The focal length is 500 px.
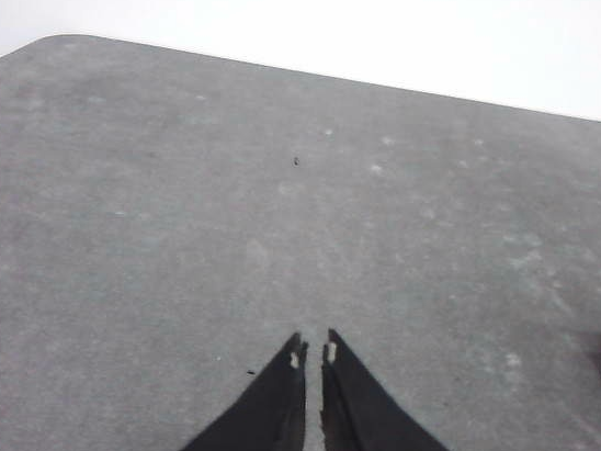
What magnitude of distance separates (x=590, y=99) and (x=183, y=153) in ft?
1.923

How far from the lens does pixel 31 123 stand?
446 mm

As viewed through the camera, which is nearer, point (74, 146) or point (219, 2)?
point (74, 146)

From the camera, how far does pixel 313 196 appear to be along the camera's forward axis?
413 millimetres

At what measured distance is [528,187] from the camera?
49.2 centimetres

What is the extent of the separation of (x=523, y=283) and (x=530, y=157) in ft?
0.849

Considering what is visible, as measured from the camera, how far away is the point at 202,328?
27.4 cm

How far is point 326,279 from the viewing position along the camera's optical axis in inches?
12.78

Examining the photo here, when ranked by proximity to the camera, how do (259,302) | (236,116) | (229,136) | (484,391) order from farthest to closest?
1. (236,116)
2. (229,136)
3. (259,302)
4. (484,391)

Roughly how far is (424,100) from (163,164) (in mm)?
404

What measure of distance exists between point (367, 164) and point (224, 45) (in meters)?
0.323

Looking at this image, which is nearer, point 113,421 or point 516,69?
point 113,421

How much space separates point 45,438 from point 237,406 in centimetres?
16.5

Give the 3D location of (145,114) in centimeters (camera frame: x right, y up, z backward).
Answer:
(-15.3, 11.0, -50.0)

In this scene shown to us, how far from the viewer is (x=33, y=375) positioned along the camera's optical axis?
235mm

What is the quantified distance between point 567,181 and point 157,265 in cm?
42.7

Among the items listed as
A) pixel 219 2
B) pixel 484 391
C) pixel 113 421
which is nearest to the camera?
pixel 113 421

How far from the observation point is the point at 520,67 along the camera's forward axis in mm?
680

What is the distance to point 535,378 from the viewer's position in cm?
28.0

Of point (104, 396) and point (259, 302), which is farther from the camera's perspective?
point (259, 302)

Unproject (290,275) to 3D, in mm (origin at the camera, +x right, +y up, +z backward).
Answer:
(-7, -33, -322)

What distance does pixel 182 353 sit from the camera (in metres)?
0.258

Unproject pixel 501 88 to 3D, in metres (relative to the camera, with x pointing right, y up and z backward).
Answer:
(0.283, 0.193, -0.699)
